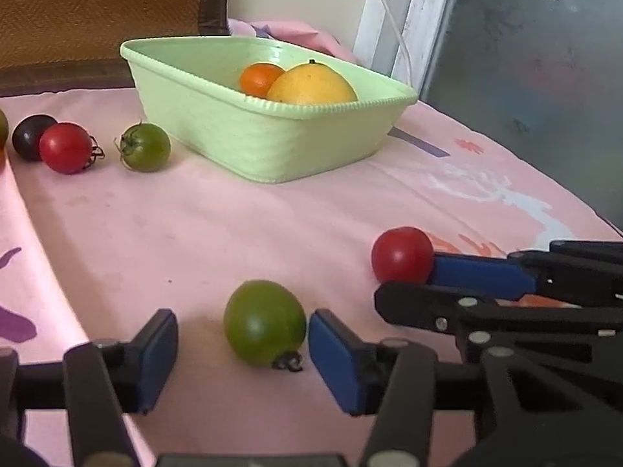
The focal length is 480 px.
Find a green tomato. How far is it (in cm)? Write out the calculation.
Location: (264, 332)
Edge pixels: (260, 368), (269, 281)
Apparent span = sqrt((269 - 260)^2 + (368 - 281)^2) = 87 px
Real span ≈ 3.0 cm
Depth = focal length * real span / apparent span = 480 * 3.0 / 87 = 16.6 cm
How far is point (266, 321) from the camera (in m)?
0.152
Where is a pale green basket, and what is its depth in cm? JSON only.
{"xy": [271, 140], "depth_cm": 25.9}
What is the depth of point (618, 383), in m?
0.092
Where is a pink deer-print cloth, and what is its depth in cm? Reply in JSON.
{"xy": [122, 230], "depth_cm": 22.1}
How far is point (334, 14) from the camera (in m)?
0.652
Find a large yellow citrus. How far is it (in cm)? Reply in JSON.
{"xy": [311, 83], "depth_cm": 30.0}
